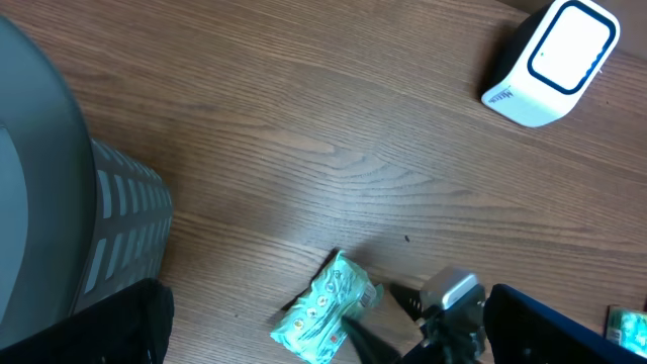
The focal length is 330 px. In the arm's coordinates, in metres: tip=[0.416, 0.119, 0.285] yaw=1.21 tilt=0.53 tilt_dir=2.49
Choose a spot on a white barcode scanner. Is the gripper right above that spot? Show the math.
White barcode scanner: at (560, 46)
Where the gripper would land: (281, 223)
Offset right in the picture: about 0.297 m
Offset up in the picture: about 0.202 m
Picture right, in the arm's axes = (cos(yaw), sin(yaw)) = (cos(1.21), sin(1.21)) = (0.353, 0.936)
Picture up, in the arm's axes = (-sin(yaw), cos(yaw)) = (-0.936, 0.353)
Move = offset right * picture right + offset up * picture up = 0.297 * (0.353, 0.936) + 0.202 * (-0.936, 0.353) = (-0.084, 0.349) m
Goal = tip + move = (0.416, 0.119) + (-0.084, 0.349) = (0.332, 0.468) m
Length of the move = sqrt((-0.084)^2 + 0.349^2) = 0.359 m
Lined up (within 0.02 m)? 0.359 >= 0.02, so no
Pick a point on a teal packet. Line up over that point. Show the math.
Teal packet: at (342, 293)
Where the gripper would land: (281, 223)
Offset right in the picture: about 0.069 m
Offset up in the picture: about -0.077 m
Picture right, in the arm's axes = (cos(yaw), sin(yaw)) = (cos(1.21), sin(1.21)) = (0.353, 0.936)
Picture up, in the arm's axes = (-sin(yaw), cos(yaw)) = (-0.936, 0.353)
Move = offset right * picture right + offset up * picture up = 0.069 * (0.353, 0.936) + (-0.077) * (-0.936, 0.353) = (0.096, 0.037) m
Goal = tip + move = (0.416, 0.119) + (0.096, 0.037) = (0.512, 0.156) m
Length of the move = sqrt(0.096^2 + 0.037^2) = 0.103 m
Lined up to begin with (within 0.02 m)? 0.103 >= 0.02, so no
